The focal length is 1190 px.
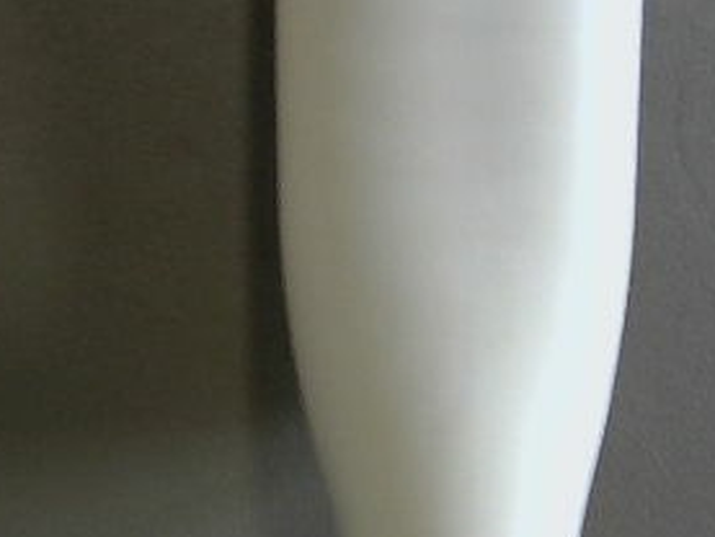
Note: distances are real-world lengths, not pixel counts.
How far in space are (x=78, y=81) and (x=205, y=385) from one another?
5.3 cm

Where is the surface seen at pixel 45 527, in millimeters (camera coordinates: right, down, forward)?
(-51, 42, 194)

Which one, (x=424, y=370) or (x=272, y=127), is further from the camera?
(x=272, y=127)

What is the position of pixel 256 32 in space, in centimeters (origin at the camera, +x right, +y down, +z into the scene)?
(-1.6, -3.8, 18.8)

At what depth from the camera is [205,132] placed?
0.19 m

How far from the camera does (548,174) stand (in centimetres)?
11.9

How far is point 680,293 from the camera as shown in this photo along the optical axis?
194 mm

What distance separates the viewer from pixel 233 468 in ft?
0.64

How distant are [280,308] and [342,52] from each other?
77 millimetres

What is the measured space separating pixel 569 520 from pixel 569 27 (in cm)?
5.0

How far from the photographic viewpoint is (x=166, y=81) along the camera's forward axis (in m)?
0.19

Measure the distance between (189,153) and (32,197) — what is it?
0.086 feet

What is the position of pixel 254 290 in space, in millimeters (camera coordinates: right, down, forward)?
(-17, 3, 192)

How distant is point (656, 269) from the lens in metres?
0.19

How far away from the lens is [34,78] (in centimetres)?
18.8

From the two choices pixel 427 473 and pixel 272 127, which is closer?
pixel 427 473

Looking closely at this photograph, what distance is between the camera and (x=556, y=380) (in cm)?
11.9

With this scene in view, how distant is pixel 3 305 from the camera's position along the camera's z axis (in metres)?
0.19

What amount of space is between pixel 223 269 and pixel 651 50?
7.7 centimetres

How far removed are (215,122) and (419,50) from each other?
76 millimetres
